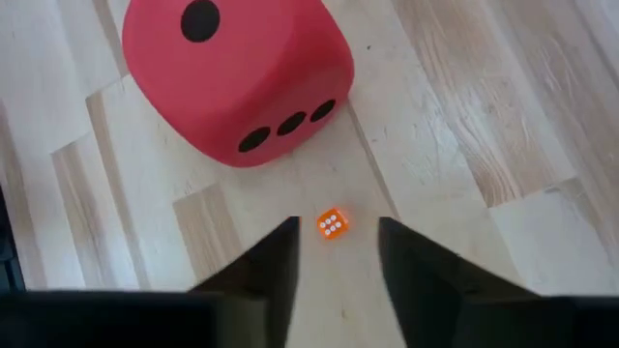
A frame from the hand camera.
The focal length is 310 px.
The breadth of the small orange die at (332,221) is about 16 millimeters.
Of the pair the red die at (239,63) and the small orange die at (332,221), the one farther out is the small orange die.
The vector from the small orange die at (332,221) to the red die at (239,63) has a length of 100 millimeters.
